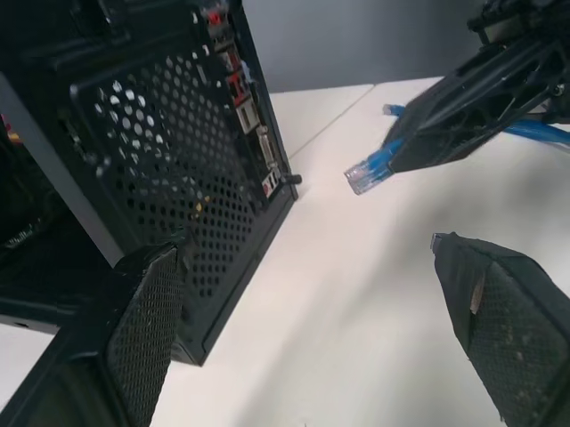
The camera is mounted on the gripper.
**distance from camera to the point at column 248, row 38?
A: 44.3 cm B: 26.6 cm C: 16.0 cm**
B

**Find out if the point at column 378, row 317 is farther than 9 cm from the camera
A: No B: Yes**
B

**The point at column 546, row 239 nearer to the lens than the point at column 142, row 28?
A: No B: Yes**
A

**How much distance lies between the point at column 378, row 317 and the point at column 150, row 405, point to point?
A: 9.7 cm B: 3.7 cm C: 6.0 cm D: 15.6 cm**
D

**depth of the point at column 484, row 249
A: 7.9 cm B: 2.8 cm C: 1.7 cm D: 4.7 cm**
A

